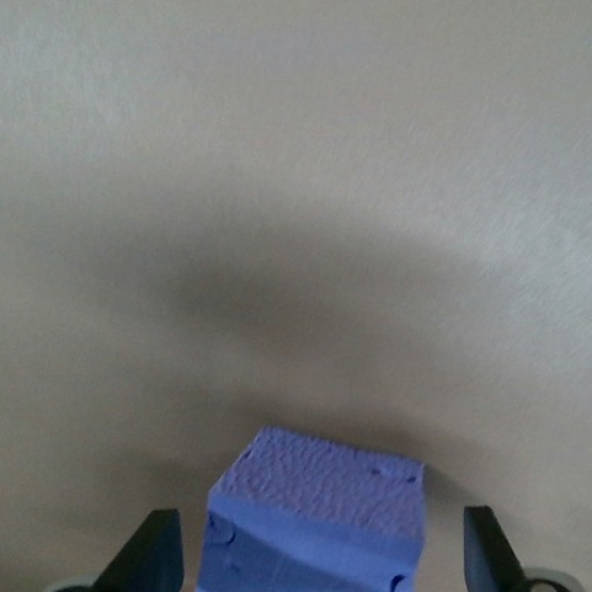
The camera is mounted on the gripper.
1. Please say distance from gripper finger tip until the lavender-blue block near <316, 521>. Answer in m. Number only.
0.016
